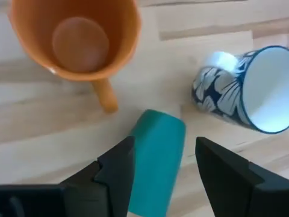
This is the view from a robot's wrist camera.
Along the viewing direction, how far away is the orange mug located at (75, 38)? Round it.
Approx. 22 cm.
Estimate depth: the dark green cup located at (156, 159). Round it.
Approx. 19 cm.
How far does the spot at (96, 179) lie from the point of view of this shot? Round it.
Approx. 6 cm.
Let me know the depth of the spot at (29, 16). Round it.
Approx. 15 cm.
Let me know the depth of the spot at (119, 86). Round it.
Approx. 24 cm.
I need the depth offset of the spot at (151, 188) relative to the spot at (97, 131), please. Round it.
Approx. -6 cm.
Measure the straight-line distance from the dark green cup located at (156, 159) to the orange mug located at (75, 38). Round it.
Approx. 16 cm.
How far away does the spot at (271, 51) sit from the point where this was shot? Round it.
Approx. 18 cm.
